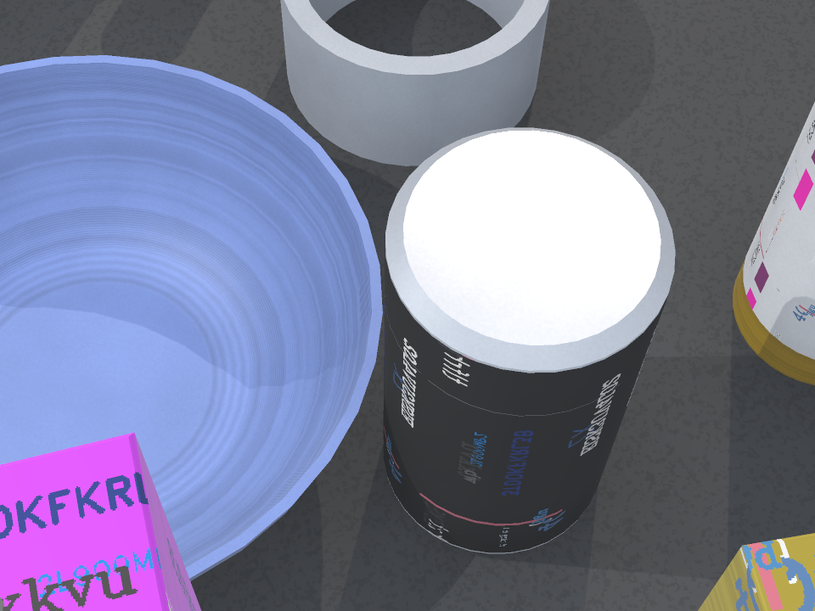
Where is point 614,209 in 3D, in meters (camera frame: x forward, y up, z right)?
(0.300, 0.022, 0.047)

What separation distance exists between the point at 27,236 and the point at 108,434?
7.5cm

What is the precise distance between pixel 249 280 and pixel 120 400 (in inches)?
2.15

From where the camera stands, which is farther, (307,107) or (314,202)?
(307,107)

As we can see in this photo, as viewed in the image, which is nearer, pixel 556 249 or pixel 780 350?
pixel 556 249

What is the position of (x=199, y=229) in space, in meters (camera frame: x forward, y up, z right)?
(0.426, 0.025, -0.067)

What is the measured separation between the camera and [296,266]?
0.408 meters

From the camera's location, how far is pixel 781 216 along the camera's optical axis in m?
0.378

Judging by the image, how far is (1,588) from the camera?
0.160 meters

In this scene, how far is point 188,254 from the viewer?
0.427 m

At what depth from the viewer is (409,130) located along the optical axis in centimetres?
43.9

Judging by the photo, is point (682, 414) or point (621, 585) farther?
point (682, 414)

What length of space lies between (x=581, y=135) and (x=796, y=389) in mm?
117

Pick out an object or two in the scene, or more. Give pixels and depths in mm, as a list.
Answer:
- can [515,331]: 283 mm

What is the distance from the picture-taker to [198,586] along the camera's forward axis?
0.379 m

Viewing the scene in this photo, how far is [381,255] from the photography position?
43.7 cm

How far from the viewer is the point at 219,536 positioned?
0.359 meters

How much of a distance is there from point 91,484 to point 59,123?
0.900 feet
